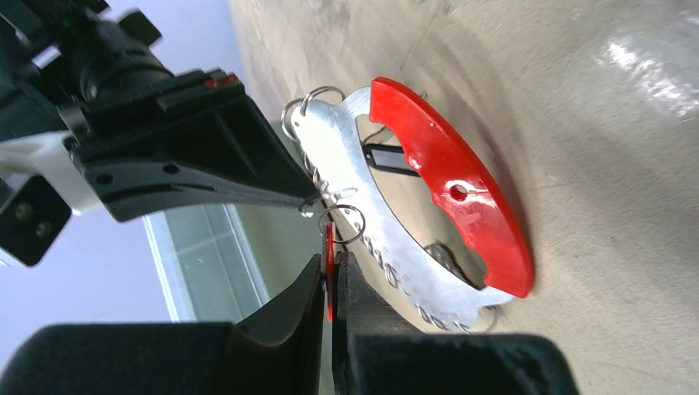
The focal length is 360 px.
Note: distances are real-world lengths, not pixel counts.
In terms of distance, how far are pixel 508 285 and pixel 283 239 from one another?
0.30 meters

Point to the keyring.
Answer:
(429, 157)

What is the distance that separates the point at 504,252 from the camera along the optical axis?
0.496ft

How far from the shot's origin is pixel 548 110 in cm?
12.0

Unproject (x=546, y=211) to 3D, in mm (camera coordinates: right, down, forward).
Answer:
(74, 4, 137)

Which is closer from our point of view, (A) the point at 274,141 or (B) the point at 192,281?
(A) the point at 274,141

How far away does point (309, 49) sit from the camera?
319mm

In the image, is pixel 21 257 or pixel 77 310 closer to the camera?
pixel 21 257

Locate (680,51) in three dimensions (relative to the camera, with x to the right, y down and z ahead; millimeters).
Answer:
(77, -35, 83)

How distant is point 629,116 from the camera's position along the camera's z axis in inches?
3.86

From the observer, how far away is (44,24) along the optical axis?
0.21 metres

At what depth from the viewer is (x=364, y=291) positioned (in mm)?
101

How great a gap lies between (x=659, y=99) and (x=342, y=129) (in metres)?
0.12

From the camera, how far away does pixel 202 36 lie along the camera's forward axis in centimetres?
69.5

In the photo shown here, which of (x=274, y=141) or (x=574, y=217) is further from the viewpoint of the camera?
(x=274, y=141)

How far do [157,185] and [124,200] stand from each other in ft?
0.07

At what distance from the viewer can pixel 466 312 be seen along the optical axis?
19.3 centimetres

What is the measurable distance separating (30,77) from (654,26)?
31.8cm
